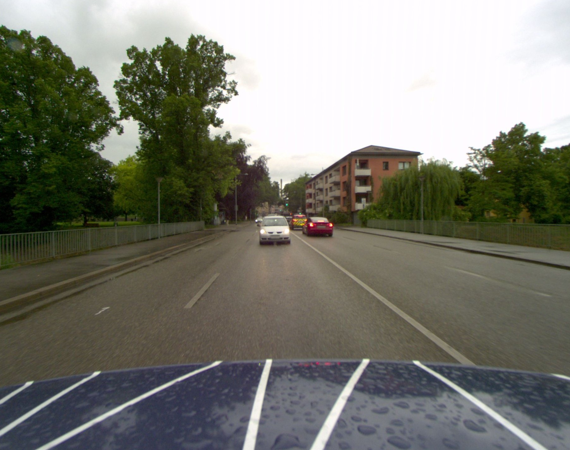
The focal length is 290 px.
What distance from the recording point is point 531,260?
10.2m

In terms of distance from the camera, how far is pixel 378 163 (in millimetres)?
47846

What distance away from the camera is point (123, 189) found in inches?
1840

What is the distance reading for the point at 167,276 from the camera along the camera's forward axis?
8.01 metres

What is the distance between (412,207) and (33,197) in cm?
3848

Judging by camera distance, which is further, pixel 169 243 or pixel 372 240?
pixel 372 240

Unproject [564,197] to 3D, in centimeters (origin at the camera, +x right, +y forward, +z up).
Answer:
(3706, 4039, 370)

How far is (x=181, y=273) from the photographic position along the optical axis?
8.41 metres

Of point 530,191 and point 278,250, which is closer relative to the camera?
point 278,250

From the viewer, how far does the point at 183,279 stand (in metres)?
7.60

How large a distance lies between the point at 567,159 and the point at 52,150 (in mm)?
64258

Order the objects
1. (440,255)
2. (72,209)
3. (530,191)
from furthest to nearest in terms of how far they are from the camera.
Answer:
1. (530,191)
2. (72,209)
3. (440,255)

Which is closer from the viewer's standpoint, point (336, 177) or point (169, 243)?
point (169, 243)

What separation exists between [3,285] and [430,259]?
12803 mm

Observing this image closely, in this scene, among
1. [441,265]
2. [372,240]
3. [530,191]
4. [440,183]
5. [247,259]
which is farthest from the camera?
[530,191]

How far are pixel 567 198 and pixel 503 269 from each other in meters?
43.5

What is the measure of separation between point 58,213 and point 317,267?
1414 inches

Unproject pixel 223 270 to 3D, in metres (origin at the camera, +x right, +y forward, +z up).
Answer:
(-1.94, 8.81, -1.39)

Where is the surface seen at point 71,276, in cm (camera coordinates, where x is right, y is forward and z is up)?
(-598, 769, -142)

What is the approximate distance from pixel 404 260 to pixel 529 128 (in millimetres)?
41053

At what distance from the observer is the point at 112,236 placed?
13574 mm

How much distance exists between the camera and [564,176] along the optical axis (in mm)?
37055

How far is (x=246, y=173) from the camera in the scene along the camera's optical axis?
5824 centimetres
